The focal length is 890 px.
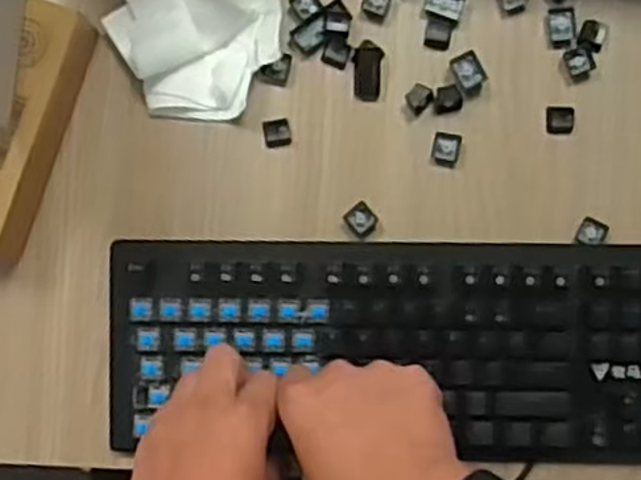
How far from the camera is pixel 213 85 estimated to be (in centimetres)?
60.1

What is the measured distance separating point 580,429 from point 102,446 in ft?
1.025

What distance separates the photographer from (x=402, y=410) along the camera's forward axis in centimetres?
48.1

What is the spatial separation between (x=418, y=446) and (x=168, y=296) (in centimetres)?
20.2

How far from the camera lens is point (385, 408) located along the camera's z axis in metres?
0.483

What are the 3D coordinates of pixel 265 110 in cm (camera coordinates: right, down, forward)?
(-3.7, -8.9, 60.6)

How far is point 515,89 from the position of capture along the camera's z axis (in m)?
0.604

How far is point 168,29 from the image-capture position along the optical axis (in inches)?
22.79

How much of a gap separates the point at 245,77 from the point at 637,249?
289 millimetres

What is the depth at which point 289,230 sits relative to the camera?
0.606 metres

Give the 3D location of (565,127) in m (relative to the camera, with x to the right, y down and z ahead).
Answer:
(0.167, -0.077, 0.603)

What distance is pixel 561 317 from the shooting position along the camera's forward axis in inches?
23.46

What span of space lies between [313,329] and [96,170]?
182 millimetres

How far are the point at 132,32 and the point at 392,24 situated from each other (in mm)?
174

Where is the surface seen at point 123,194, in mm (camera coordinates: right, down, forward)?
(-133, -31, 601)

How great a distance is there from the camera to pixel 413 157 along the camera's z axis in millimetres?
602

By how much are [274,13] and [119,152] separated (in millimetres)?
140

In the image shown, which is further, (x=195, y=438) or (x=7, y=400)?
(x=7, y=400)

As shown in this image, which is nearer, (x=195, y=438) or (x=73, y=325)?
(x=195, y=438)

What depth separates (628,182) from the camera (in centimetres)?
60.5
